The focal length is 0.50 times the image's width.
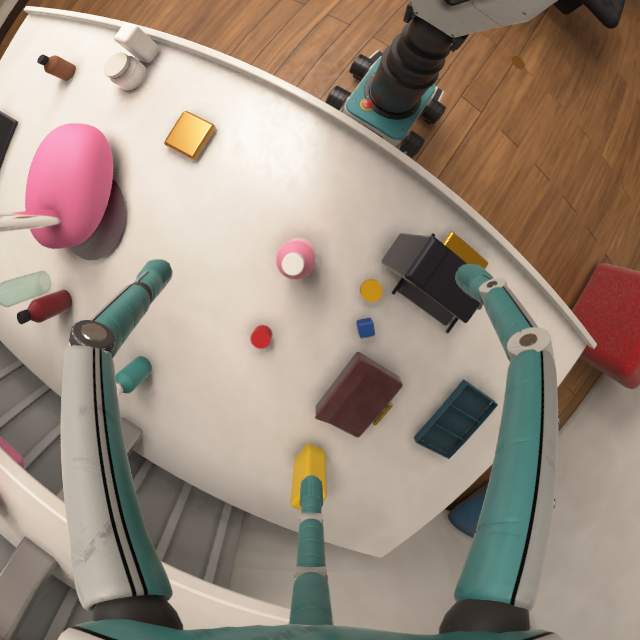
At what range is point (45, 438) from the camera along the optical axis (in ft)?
2.250

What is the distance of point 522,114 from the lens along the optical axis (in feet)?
3.932

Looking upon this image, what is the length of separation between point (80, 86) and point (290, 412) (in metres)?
1.050

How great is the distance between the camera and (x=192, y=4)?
1.006 metres

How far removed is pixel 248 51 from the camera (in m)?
1.125

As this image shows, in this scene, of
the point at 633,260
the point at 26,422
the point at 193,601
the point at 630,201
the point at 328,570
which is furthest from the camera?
the point at 633,260

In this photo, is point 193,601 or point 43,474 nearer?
point 193,601

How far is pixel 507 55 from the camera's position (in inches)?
43.05

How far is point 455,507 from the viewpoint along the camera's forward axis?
1.742 m

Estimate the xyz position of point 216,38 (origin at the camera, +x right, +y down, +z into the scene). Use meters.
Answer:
(-0.510, -1.386, 1.091)

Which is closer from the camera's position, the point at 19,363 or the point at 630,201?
the point at 19,363

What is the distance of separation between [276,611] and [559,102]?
7.722ft

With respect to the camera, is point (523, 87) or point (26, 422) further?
point (523, 87)

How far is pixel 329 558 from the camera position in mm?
1048

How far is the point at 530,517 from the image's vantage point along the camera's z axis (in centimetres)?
3.9

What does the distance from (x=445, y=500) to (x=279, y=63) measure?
6.262ft

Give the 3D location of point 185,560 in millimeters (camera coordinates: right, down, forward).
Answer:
(-387, 693, 685)

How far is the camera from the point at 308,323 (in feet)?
2.331

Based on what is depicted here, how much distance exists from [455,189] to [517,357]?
1519 millimetres

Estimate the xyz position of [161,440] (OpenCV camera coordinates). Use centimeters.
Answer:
(-46.1, 35.0, 81.0)

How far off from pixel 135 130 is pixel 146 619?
2.741 feet

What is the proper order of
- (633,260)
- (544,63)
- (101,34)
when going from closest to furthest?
(101,34) → (544,63) → (633,260)

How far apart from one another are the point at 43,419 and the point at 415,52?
1.467m
